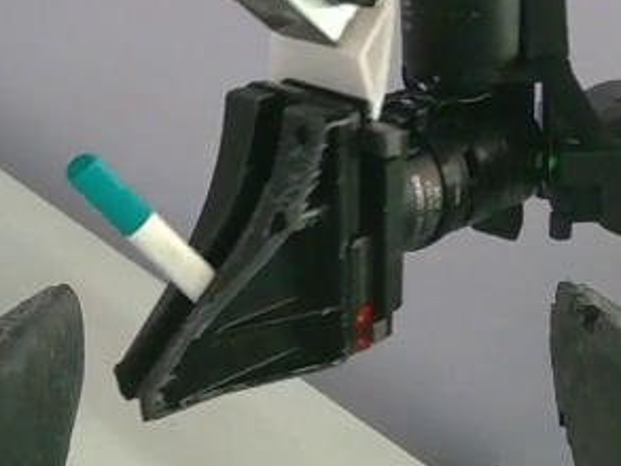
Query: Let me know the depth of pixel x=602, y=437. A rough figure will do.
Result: roughly 12 cm
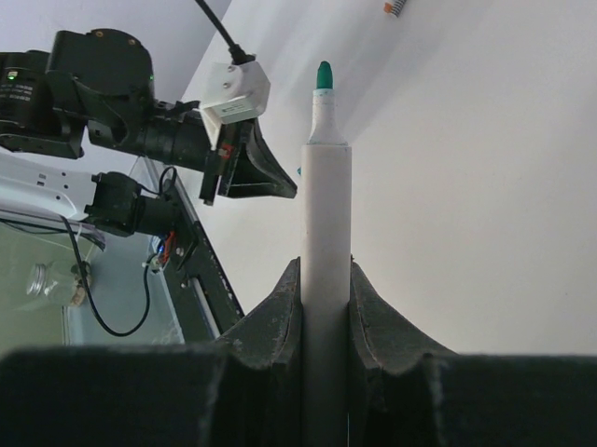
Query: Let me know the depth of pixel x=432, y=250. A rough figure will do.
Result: roughly 34 cm
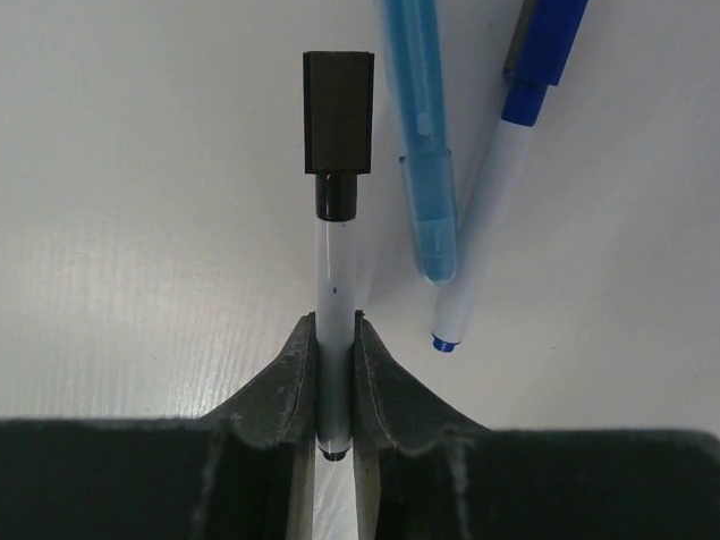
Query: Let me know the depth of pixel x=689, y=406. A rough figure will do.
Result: roughly 17 cm
